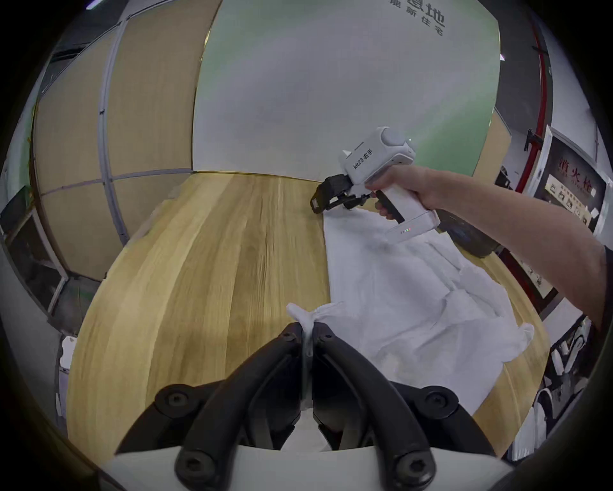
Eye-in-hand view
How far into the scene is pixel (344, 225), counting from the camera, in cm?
37.3 cm

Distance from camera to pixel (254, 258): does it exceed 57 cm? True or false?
false

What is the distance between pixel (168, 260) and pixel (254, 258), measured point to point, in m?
0.136 m

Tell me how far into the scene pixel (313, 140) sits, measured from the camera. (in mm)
462 mm

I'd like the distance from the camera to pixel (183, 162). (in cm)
44.0 cm

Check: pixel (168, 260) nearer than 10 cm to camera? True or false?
false

